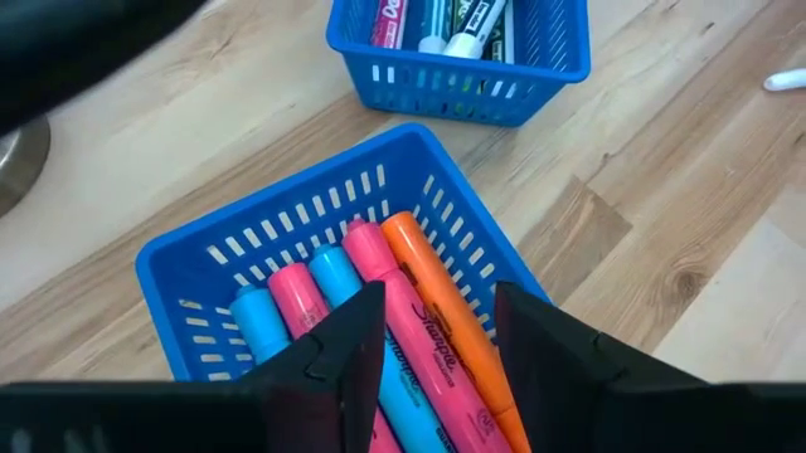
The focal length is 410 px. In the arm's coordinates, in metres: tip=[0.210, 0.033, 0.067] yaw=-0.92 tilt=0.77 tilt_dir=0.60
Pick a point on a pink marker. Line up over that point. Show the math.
Pink marker: pixel (421, 345)
Going straight down, the gripper lands at: (425, 336)
Error right in the image ≈ -0.002 m
Error up in the image ≈ -0.002 m
Image right, in the arm's axes = (cos(yaw), sin(yaw)) = (cos(-0.92), sin(-0.92)) = (0.606, -0.796)
Image up, in the arm's axes = (-sin(yaw), cos(yaw)) = (0.796, 0.606)
Move = error right * image right + error up * image up = -0.002 * (0.606, -0.796) + (-0.002) * (0.796, 0.606) = (-0.003, 0.000) m
Goal = tip + move = (0.210, 0.033) + (-0.003, 0.000) = (0.207, 0.033) m
Length of the move = sqrt((-0.003)^2 + 0.000^2) = 0.003 m
Lined up before the move (within 0.02 m)? 0.003 < 0.02, so yes
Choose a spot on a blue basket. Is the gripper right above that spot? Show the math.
Blue basket: pixel (412, 82)
Going straight down, the gripper lands at: (425, 336)
Error right in the image ≈ -0.006 m
Error up in the image ≈ 0.114 m
Image right, in the arm's axes = (cos(yaw), sin(yaw)) = (cos(-0.92), sin(-0.92)) = (0.606, -0.796)
Image up, in the arm's axes = (-sin(yaw), cos(yaw)) = (0.796, 0.606)
Move = error right * image right + error up * image up = -0.006 * (0.606, -0.796) + 0.114 * (0.796, 0.606) = (0.087, 0.074) m
Goal = tip + move = (0.210, 0.033) + (0.087, 0.074) = (0.297, 0.107) m
Length of the move = sqrt(0.087^2 + 0.074^2) = 0.114 m
Lined up (within 0.02 m)? 0.114 >= 0.02, so no
